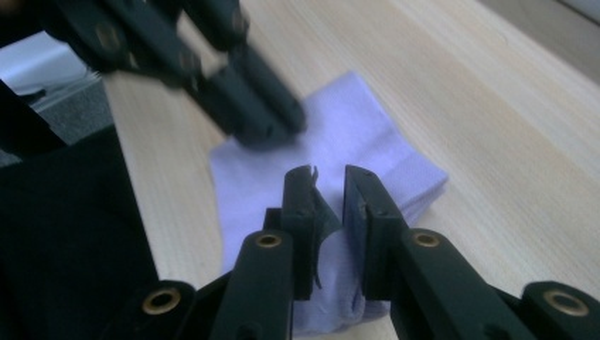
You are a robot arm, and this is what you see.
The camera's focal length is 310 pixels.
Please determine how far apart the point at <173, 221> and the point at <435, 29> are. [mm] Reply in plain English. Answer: Looks like 185 millimeters.
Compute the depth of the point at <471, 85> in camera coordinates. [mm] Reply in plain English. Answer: Looks like 163 millimeters.
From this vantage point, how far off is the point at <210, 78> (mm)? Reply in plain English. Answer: I'd say 101 millimeters.
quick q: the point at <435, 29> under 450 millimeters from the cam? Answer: yes
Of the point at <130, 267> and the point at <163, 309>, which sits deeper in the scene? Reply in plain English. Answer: That would be the point at <130, 267>.
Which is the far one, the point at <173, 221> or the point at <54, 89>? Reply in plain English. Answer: The point at <54, 89> sits farther back.
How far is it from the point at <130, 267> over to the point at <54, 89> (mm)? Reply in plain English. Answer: About 1276 millimeters, straight-line.
